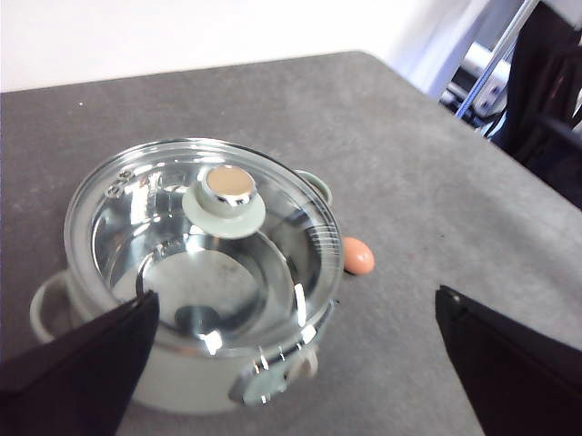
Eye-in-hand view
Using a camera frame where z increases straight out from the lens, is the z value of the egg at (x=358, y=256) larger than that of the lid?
Yes

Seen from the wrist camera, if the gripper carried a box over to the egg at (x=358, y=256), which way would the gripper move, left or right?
Right

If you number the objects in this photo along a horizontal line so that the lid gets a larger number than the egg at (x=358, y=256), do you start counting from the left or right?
Right

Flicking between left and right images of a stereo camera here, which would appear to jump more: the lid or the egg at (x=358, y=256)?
The lid

